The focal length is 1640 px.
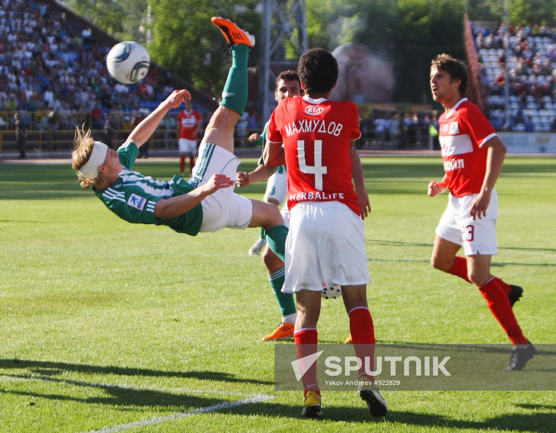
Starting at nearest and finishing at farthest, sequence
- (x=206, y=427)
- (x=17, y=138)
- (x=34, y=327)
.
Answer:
(x=206, y=427) < (x=34, y=327) < (x=17, y=138)

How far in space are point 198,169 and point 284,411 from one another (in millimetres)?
3116

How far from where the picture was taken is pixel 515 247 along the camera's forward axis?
2259cm

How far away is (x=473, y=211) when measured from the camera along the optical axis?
10.9 m

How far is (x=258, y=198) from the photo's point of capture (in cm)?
3491

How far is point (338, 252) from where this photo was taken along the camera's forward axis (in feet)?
30.5

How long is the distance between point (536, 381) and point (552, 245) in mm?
12653

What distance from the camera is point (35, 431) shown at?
8734mm

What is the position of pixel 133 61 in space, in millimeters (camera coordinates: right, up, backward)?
(-1357, 1459, -15453)

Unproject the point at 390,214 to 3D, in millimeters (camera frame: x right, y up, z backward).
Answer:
(2139, 29, -31187)

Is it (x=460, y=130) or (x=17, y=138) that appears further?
(x=17, y=138)

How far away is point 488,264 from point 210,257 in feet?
31.9

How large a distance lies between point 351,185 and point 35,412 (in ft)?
7.37

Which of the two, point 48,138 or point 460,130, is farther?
point 48,138

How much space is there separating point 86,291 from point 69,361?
4.94 metres

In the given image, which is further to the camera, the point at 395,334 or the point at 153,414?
the point at 395,334

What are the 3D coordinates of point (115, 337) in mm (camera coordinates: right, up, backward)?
(-1259, -943, -12773)

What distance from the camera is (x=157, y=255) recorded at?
69.0 feet

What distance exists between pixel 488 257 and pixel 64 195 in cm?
2840

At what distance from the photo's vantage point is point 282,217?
12.8 m

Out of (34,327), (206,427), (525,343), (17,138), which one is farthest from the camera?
(17,138)

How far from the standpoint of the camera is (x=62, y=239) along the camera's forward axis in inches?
945

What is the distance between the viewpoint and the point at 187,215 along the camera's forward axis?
1138 centimetres
